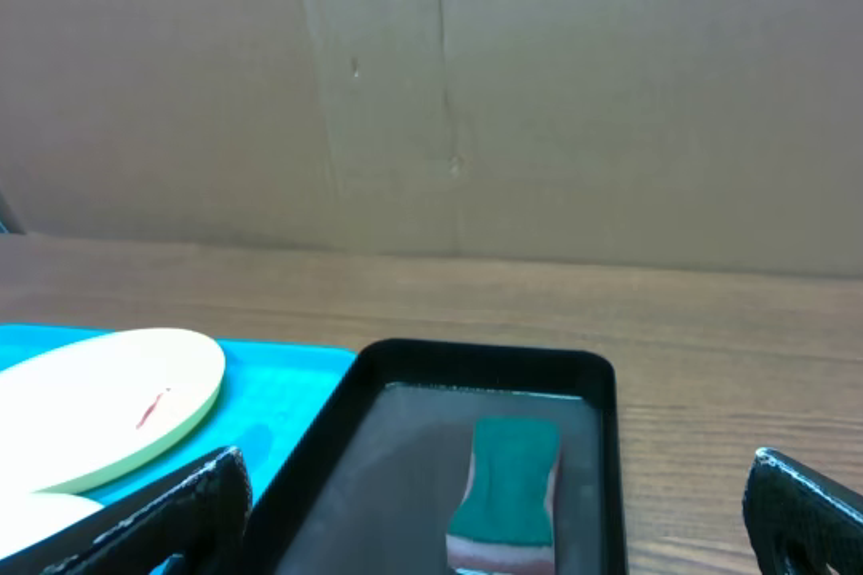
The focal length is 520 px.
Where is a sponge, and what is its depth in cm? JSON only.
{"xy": [501, 537], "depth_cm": 25.6}
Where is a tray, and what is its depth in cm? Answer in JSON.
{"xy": [355, 510], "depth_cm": 30.6}
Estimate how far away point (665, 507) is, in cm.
30.5
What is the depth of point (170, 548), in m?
0.075
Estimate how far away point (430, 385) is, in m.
0.410
